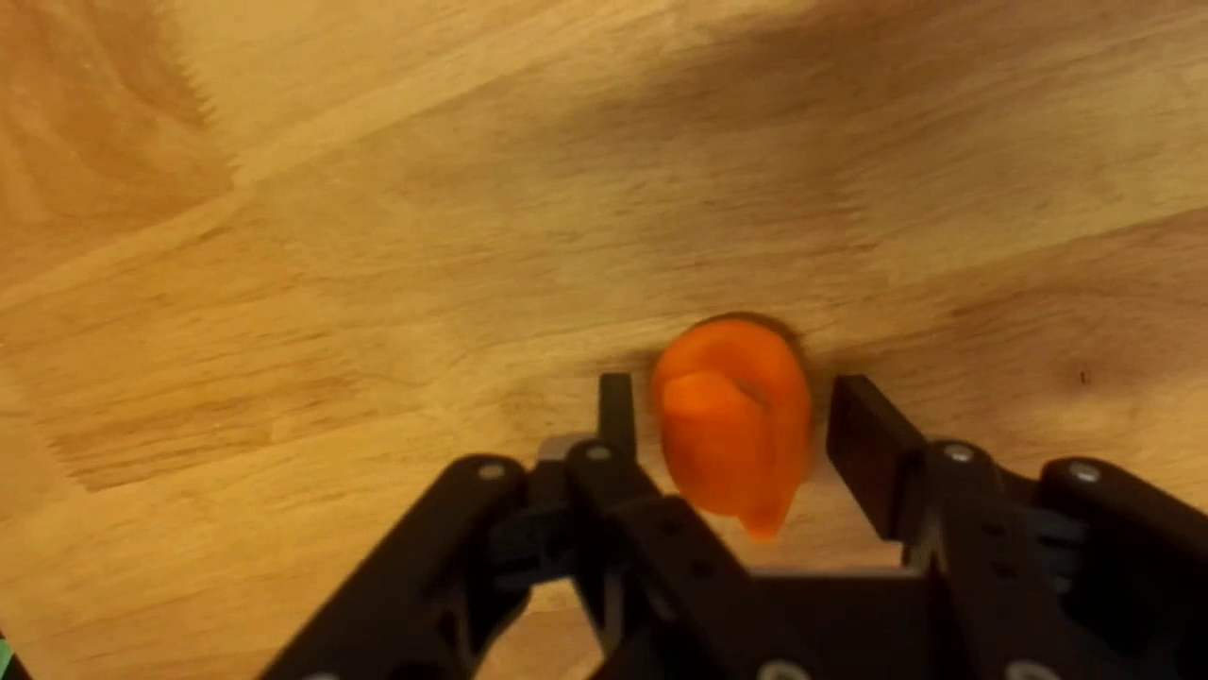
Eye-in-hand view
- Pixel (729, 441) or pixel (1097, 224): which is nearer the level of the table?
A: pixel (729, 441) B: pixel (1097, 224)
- B
